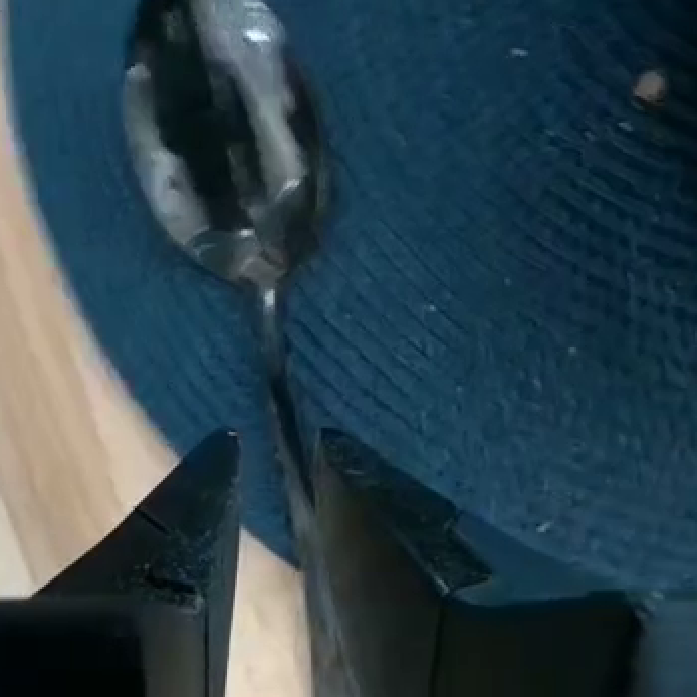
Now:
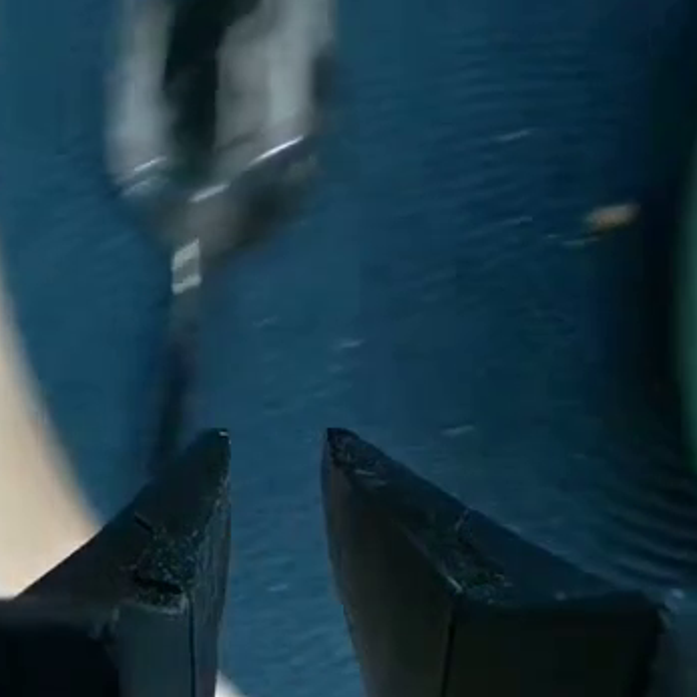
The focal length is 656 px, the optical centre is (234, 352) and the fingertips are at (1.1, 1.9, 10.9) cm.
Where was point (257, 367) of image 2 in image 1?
[351, 360]
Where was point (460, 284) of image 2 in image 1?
[514, 213]
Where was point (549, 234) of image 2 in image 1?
[585, 132]
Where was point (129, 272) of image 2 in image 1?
[217, 314]
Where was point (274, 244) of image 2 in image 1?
[324, 250]
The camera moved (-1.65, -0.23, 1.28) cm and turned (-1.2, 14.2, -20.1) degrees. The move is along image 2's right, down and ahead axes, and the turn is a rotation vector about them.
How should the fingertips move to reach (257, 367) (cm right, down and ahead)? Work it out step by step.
Same point in image 1: (351, 360)
Lens distortion: small
Without the rotation = (351, 360) rotated by (1.2, -14.2, 20.1) degrees = (183, 358)
Disparity in x = 183 − 257 = -74 px
Pixels from centre = 183 − 234 = -51 px
Depth = (focal length × move right − pixels from centre × move ahead) / disparity = (656 × (-1.65) − (-51) × 1.28) / (-74) = (-1082.4 − (-65.28)) / (-74) = -1017.12 / (-74) = 13.7 cm
Right of the camera = (x − centre x) × depth / focal length = (257 − 234) × 13.7 / 656 = 0.5 cm
Down from the camera = (y − centre y) × depth / focal length = (367 − 352) × 13.7 / 656 = 0.3 cm
From the fingertips = (right, down, depth) − fingertips = (0.5, 0.3, 13.7) − (1.1, 1.9, 10.9) = (-0.6, -1.6, 2.8) cm
Between the fingers? no
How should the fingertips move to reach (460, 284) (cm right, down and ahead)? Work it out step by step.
Same point in image 1: (514, 213)
Lens distortion: small
Without the rotation = (514, 213) rotated by (1.2, -14.2, 20.1) degrees = (370, 280)
Disparity in x = 370 − 460 = -90 px
Pixels from centre = 370 − 234 = 136 px
Depth = (focal length × move right − pixels from centre × move ahead) / disparity = (656 × (-1.65) − 136 × 1.28) / (-90) = (-1082.4 − 174.08) / (-90) = -1256.48 / (-90) = 14.0 cm
Right of the camera = (x − centre x) × depth / focal length = (460 − 234) × 14.0 / 656 = 4.8 cm
Down from the camera = (y − centre y) × depth / focal length = (284 − 352) × 14.0 / 656 = -1.5 cm
From the fingertips = (right, down, depth) − fingertips = (4.8, -1.5, 14.0) − (1.1, 1.9, 10.9) = (3.7, -3.4, 3.1) cm
Between the fingers? no
